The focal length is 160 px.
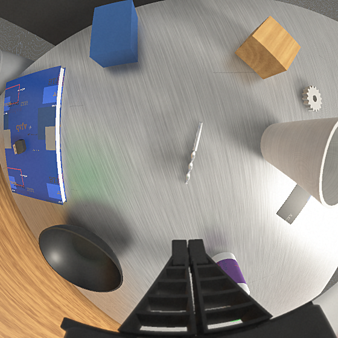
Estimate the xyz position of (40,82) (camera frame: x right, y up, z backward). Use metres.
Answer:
(-0.164, 0.112, -0.140)

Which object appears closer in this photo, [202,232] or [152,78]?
[152,78]

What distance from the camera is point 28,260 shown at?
29.1cm

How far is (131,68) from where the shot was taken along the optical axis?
15.2 centimetres

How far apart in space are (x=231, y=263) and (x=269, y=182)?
129 mm

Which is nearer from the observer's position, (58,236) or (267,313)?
(267,313)

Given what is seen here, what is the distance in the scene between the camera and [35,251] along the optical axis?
331 millimetres

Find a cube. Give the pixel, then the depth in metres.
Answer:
[268, 48], 0.102 metres

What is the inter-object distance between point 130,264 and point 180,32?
33.3 centimetres

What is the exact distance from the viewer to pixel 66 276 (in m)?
0.20

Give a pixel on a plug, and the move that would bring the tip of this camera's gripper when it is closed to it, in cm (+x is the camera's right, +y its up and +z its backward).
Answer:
[19, 146], offset (-21.6, 7.8, -6.1)

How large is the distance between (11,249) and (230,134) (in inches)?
22.38

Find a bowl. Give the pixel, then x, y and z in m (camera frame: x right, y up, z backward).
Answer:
(81, 258), at (-0.153, -0.155, -0.223)

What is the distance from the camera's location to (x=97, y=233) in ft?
0.69

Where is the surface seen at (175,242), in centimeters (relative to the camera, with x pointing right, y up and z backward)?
(0.4, -4.3, -8.9)

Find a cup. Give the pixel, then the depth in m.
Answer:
(306,155), 0.091 m

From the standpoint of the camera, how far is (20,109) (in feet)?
0.48

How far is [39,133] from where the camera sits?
0.16 m

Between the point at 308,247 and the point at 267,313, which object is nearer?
the point at 267,313

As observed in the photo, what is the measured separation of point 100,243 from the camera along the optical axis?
17.1 cm

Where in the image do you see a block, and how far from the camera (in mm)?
(115, 34), 109 mm

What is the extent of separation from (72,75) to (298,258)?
1.737ft

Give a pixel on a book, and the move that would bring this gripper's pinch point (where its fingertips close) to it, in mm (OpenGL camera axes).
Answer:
(38,133), offset (-181, 94, -65)
